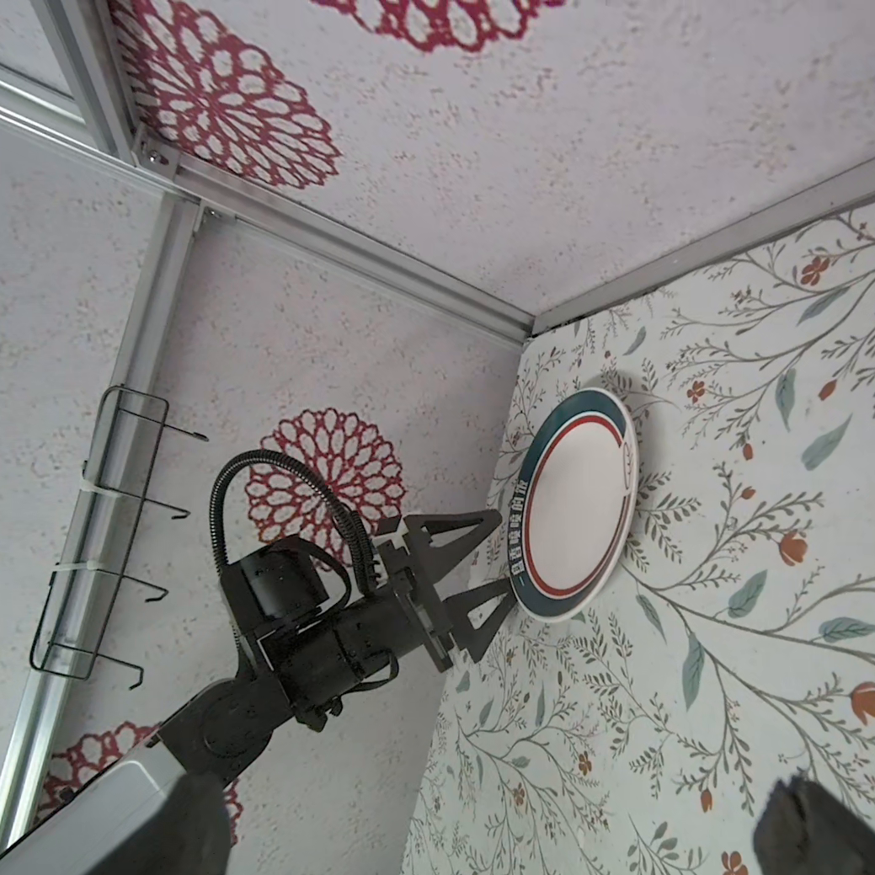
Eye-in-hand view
To grasp the plate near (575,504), the jaws have to slide right.
Measured along the approach axis, the fingertips are short of the plate by 34.8 centimetres.
